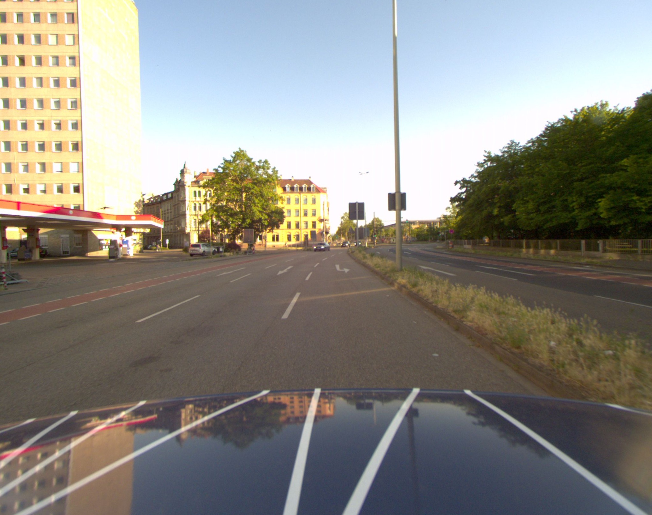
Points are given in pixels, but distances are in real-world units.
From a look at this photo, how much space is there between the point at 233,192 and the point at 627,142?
41.1 meters

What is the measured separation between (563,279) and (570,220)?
37.6ft

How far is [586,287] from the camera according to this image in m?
9.72

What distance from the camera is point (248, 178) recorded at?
51261mm

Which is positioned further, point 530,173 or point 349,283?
point 530,173

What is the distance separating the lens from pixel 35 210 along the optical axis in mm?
19698

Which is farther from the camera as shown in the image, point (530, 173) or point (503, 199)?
point (503, 199)

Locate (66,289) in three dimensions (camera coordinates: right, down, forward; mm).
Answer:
(-11087, 1357, 12154)

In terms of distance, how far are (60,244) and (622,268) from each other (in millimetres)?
54162

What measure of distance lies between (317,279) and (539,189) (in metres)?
21.1

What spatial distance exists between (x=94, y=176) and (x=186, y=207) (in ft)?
126

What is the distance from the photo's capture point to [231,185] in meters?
44.8

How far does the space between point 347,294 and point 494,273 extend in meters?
8.54

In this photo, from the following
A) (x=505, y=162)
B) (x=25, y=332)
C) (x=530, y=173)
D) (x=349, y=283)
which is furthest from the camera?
(x=505, y=162)

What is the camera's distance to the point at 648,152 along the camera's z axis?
19.7m

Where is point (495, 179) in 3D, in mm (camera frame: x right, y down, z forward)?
(16306, -7609, 28350)

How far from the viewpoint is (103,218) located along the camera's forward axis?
26375 millimetres

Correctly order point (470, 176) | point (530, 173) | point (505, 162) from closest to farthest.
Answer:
point (530, 173) < point (505, 162) < point (470, 176)

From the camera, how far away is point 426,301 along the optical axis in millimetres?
7002

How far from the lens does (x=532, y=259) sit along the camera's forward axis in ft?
69.6

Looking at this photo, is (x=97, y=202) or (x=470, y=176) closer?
(x=470, y=176)

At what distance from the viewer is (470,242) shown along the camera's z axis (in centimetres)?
4358

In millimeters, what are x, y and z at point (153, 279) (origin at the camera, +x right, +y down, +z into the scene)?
(-9102, 1112, 15102)
